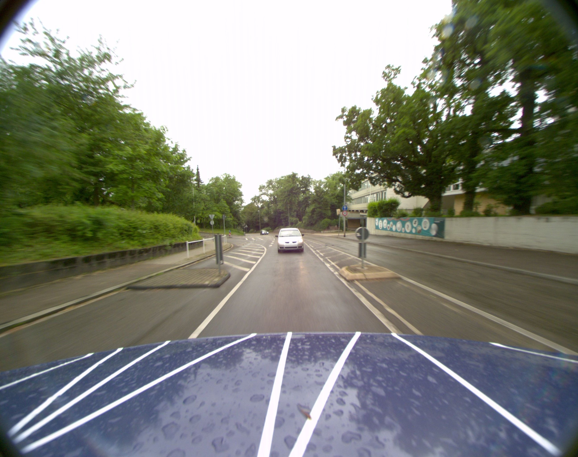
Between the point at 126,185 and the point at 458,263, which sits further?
the point at 126,185

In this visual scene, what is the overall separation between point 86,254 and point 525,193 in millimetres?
18339

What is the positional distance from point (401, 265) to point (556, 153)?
8.24m

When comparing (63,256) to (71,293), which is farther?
(63,256)

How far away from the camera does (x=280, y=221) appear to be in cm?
7450

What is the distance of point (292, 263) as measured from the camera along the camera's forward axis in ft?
31.6

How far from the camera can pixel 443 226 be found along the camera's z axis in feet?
45.9

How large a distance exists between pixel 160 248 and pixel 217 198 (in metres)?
47.4

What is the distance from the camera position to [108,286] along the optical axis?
601 cm

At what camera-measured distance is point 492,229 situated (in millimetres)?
10480

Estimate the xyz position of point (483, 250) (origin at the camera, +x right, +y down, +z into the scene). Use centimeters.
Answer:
(990, 99, 1039)

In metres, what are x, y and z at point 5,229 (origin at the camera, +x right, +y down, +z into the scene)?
(-7.29, -0.04, 5.19)

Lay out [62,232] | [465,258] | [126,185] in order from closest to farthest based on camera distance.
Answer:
[62,232] → [465,258] → [126,185]

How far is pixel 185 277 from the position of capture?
22.9 feet

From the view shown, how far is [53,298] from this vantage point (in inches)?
198

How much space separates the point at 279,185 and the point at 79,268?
5997 cm

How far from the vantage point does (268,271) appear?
26.3ft

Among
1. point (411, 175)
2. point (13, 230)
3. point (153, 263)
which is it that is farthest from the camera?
point (411, 175)

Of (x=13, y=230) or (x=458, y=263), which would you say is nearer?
(x=13, y=230)

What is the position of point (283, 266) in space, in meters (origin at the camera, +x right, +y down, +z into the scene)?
(-0.31, 1.57, 8.79)

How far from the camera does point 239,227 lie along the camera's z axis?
6222 cm

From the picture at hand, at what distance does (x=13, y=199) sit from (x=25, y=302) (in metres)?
3.42

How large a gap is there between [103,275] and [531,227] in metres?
17.2
